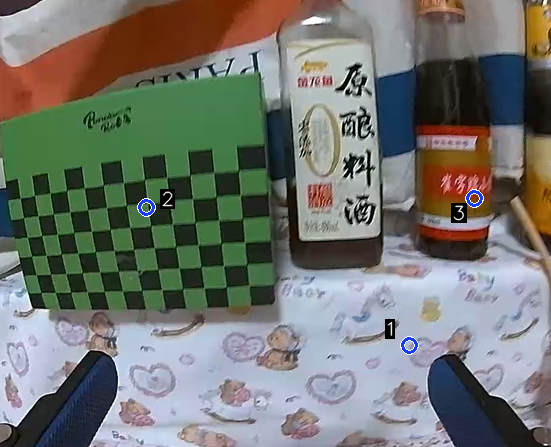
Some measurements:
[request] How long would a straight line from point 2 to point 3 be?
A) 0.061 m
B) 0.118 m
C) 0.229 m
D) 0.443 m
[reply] C
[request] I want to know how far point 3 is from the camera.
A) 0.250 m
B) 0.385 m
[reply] A
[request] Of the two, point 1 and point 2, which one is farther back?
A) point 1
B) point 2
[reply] A
